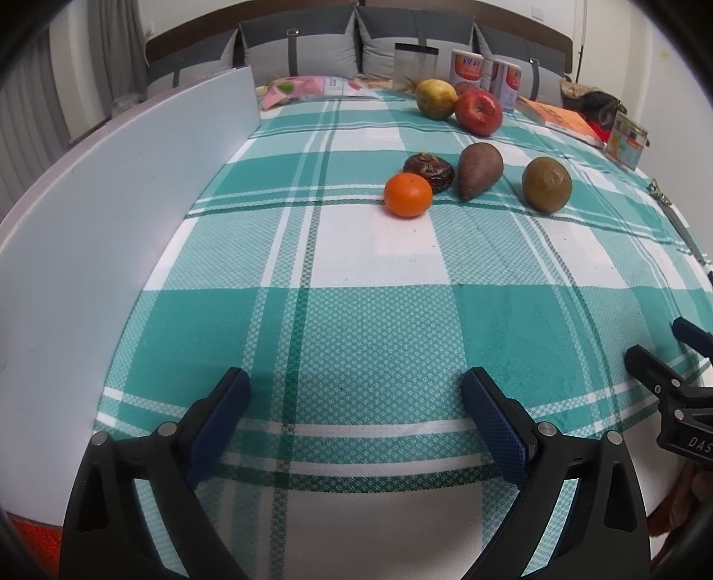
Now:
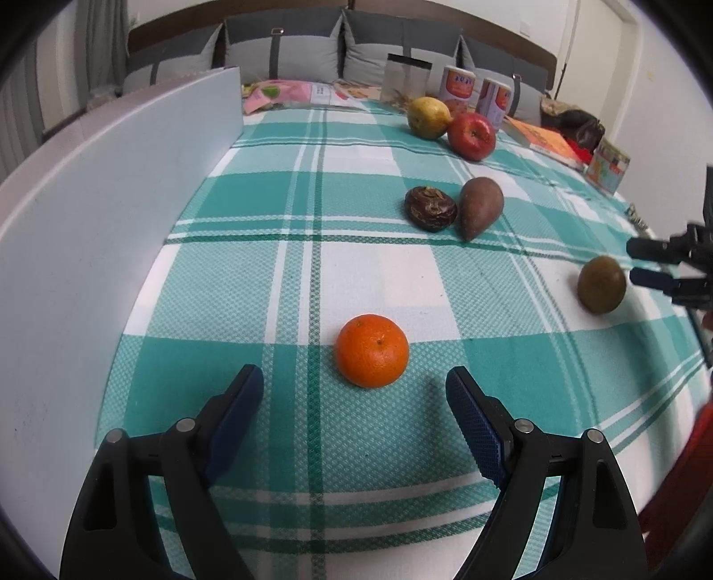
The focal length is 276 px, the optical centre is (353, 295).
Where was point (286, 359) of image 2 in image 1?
[277, 299]
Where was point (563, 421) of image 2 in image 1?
[565, 372]
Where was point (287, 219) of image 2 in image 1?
[293, 190]
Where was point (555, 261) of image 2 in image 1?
[562, 222]
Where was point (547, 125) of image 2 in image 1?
[568, 107]
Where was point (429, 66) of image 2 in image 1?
[436, 51]
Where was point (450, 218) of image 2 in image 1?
[446, 180]
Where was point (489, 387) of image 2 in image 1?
[479, 332]
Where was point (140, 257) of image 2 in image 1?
[162, 227]
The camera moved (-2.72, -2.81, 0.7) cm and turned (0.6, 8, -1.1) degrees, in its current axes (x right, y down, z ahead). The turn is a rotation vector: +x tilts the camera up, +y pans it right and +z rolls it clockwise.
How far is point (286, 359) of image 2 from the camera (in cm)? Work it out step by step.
Match in image 1: (277, 299)
Lens distortion: small
With the camera's turn undone = (277, 299) rotated by (-0.6, -8, 1.1) degrees = (233, 300)
Parallax in y = 300 - 359 = -59 px
Pixels from centre = 300 - 295 = 5 px
Depth = (focal length · move down - pixels from centre · move ahead) / parallax = (276 · (-2.81) - 5 · 0.7) / (-59) = (-775.56 - 3.5) / (-59) = -779.06 / (-59) = 13.2 cm
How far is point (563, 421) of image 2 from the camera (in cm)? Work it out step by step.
Match in image 1: (565, 372)
Lens distortion: too large to triangulate
Estimated depth ≈ 11.2 cm
